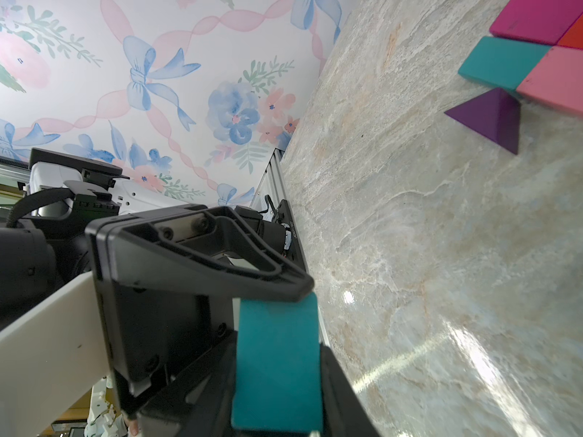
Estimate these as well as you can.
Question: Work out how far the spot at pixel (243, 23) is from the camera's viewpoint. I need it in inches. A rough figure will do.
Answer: 20

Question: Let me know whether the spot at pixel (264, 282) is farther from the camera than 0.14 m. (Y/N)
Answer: N

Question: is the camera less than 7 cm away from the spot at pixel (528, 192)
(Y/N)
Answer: N

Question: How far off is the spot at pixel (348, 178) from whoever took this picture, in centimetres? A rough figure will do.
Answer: 37

